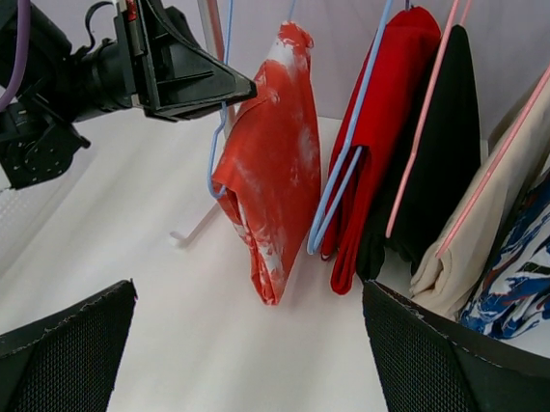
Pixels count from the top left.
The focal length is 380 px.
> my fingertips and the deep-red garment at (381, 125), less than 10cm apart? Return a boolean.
false
